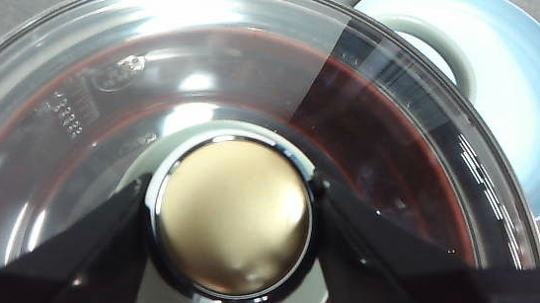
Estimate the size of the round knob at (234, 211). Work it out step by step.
True size: about 3.5 cm
Opposite edges: (234, 139), (234, 295)
Size in pixels = 295 - 139 = 156 px
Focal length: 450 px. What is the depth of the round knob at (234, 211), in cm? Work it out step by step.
Depth = focal length * true size / size in pixels = 450 * 3.5 / 156 = 10.1 cm
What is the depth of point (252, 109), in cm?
23.2
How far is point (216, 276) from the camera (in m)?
0.10
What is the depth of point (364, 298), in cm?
8.7
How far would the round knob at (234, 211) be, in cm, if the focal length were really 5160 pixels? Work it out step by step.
Depth = focal length * true size / size in pixels = 5160 * 3.5 / 156 = 115.8 cm
